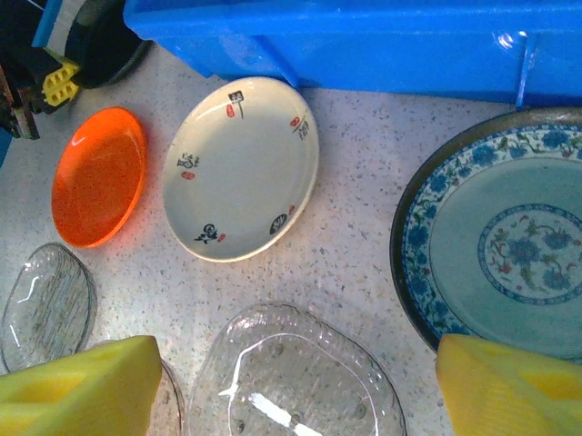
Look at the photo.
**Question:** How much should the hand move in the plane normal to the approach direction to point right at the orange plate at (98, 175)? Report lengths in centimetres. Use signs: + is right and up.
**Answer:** [-21.2, -5.2]

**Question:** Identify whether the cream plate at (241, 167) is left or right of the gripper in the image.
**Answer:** left

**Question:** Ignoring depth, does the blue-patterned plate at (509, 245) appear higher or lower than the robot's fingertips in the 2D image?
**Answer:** Higher

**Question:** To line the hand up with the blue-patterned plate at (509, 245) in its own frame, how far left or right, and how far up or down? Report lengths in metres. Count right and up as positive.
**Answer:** [0.117, -0.025]

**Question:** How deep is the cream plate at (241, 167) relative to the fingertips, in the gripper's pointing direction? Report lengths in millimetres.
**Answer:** 217

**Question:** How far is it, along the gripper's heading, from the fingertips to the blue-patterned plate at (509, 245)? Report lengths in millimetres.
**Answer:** 99

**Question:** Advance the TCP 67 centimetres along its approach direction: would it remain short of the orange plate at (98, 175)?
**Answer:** No

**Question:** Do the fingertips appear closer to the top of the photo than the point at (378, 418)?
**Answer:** Yes

